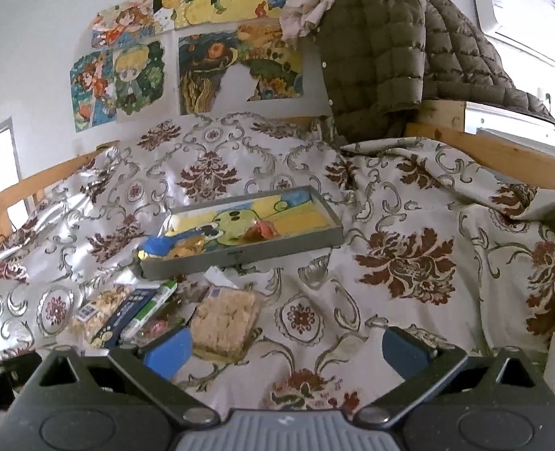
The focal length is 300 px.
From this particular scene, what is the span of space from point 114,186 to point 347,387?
0.781 metres

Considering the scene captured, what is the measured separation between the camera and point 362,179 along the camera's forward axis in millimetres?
715

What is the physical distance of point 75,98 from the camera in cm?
110.9

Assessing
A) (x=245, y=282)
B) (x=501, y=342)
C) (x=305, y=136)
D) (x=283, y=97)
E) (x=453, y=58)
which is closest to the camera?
(x=501, y=342)

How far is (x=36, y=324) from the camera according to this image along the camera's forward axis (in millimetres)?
317

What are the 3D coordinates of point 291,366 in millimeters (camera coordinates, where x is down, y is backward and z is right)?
(140, -275, 14)

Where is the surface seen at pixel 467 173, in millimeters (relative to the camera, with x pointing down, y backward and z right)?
(-101, -448, 335)

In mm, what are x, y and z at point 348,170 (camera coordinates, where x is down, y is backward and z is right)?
(-153, -794, 192)

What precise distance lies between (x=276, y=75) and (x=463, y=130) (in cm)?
86.1

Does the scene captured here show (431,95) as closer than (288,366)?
No

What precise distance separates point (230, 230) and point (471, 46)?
89.7cm

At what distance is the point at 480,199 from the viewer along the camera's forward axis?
0.383 metres

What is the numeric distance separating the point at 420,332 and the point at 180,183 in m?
0.671

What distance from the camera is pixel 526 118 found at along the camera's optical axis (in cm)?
52.1

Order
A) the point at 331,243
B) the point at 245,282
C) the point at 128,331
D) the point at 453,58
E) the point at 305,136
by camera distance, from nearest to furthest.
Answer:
1. the point at 128,331
2. the point at 245,282
3. the point at 331,243
4. the point at 453,58
5. the point at 305,136

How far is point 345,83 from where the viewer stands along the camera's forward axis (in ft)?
2.853

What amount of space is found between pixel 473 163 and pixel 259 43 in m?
1.032

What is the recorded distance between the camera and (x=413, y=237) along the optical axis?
424 mm

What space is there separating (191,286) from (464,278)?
378 millimetres

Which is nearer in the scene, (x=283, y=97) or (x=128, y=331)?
(x=128, y=331)

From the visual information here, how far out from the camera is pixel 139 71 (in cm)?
110.8

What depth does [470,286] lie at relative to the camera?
1.008ft

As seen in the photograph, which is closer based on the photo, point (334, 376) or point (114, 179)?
point (334, 376)
